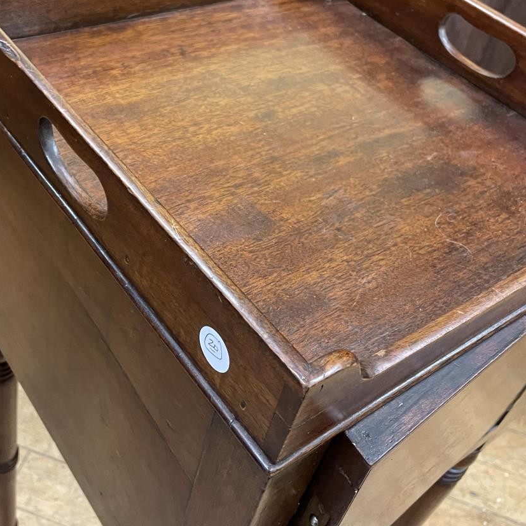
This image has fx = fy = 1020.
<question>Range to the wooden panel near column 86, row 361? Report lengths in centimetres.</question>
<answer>78.4 centimeters.</answer>
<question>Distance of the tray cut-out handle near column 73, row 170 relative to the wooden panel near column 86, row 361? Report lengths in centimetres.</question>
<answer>14.8 centimeters.</answer>
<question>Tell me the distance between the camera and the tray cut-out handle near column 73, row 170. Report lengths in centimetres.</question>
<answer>75.8 centimeters.</answer>
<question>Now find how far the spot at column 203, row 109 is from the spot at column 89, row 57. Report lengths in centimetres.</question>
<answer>11.2 centimeters.</answer>
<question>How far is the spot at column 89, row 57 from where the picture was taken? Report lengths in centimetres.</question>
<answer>87.3 centimeters.</answer>
